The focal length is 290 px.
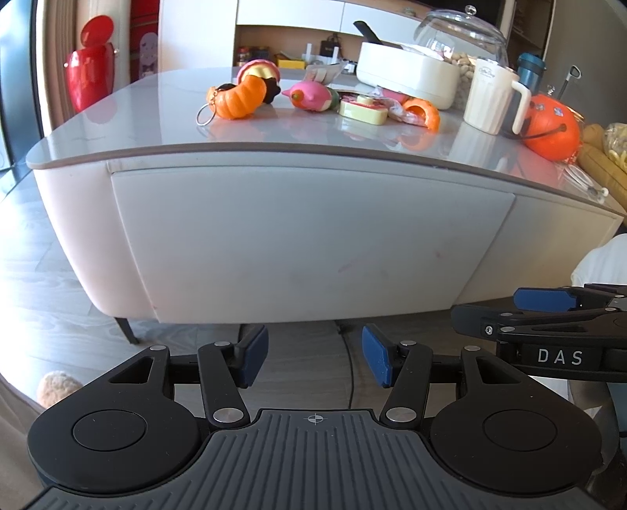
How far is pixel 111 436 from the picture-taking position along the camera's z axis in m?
0.043

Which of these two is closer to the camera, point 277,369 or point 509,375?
point 509,375

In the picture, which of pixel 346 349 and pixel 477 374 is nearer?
pixel 477 374

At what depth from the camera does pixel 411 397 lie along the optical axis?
0.219 feet

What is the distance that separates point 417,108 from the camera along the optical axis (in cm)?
33.4

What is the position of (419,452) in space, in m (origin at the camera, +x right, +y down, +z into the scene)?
(0.021, 0.039, 0.047)

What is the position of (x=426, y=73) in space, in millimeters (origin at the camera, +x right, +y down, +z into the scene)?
(196, -326, 415)

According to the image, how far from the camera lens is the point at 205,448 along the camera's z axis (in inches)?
1.88

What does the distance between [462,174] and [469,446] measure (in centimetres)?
29.1

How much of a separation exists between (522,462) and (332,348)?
758 mm

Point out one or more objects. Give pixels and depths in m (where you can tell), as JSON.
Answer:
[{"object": "cream jug", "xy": [494, 98], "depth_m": 0.375}, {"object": "orange pumpkin bucket", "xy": [552, 125]}, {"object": "glass dome", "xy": [462, 31]}, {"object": "white pot", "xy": [407, 74], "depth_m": 0.438}, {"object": "grey tabletop", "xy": [156, 113]}, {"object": "keyring", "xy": [239, 100]}]

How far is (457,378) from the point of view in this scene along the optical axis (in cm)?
8.4

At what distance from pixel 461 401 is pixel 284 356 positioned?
2.339ft

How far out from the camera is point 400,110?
0.328 metres

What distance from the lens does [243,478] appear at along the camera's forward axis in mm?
41

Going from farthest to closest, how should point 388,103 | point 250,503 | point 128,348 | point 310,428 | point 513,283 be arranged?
point 128,348
point 513,283
point 388,103
point 310,428
point 250,503

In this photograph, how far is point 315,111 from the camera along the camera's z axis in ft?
1.062

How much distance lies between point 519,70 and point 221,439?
755 millimetres
